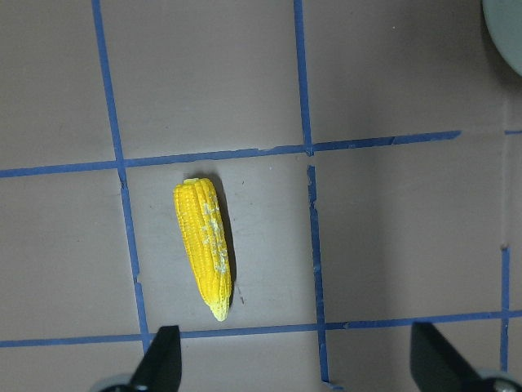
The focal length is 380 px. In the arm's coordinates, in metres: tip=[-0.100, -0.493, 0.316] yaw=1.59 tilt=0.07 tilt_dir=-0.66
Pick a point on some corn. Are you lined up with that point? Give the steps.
Corn: at (198, 214)
Where the gripper would land: (285, 201)
Offset right in the picture: about -0.101 m
Offset up in the picture: about -0.007 m
Picture right, in the arm's axes = (cos(yaw), sin(yaw)) = (cos(1.59), sin(1.59)) = (-0.019, 1.000)
Picture up, in the arm's axes = (-sin(yaw), cos(yaw)) = (-1.000, -0.019)
Move = offset right * picture right + offset up * picture up = -0.101 * (-0.019, 1.000) + (-0.007) * (-1.000, -0.019) = (0.009, -0.101) m
New position = tip + move = (-0.100, -0.493) + (0.009, -0.101) = (-0.091, -0.594) m
Distance to move = sqrt(0.009^2 + (-0.101)^2) = 0.101 m
Lined up (within 0.02 m)? 0.101 >= 0.02, so no
